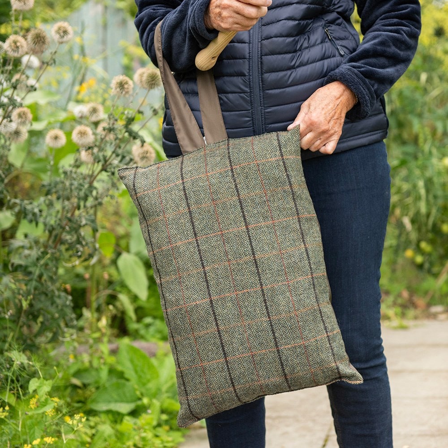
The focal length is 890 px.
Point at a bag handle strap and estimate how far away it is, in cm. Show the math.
Location: (184, 111)
Opposite edges: (156, 28), (208, 142)
Size in the image = √((208 − 156)² + (142 − 28)²) = 125 px
Physical size ≈ 23.3 cm
Depth = focal length × physical size ÷ size in the image = 890 × 23.3 ÷ 125 = 165.9 cm
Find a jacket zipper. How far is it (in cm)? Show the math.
Location: (256, 76)
Opposite edges: (255, 24), (257, 134)
Size in the image = √((257 − 255)² + (134 − 24)²) = 110 px
Physical size ≈ 19.9 cm
Depth = focal length × physical size ÷ size in the image = 890 × 19.9 ÷ 110 = 161.0 cm
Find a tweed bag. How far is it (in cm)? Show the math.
Location: (237, 263)
Opposite edges: (159, 29), (269, 392)
Size in the image = √((269 − 159)² + (392 − 29)²) = 379 px
Physical size ≈ 66.7 cm
Depth = focal length × physical size ÷ size in the image = 890 × 66.7 ÷ 379 = 156.6 cm
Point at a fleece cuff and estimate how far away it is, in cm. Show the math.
Location: (356, 88)
Opposite edges: (340, 66), (368, 113)
Size in the image = √((368 − 340)² + (113 − 66)²) = 55 px
Physical size ≈ 9.9 cm
Depth = focal length × physical size ÷ size in the image = 890 × 9.9 ÷ 55 = 160.2 cm
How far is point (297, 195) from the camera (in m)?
1.58
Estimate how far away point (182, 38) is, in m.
1.62
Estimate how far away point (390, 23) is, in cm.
165.2
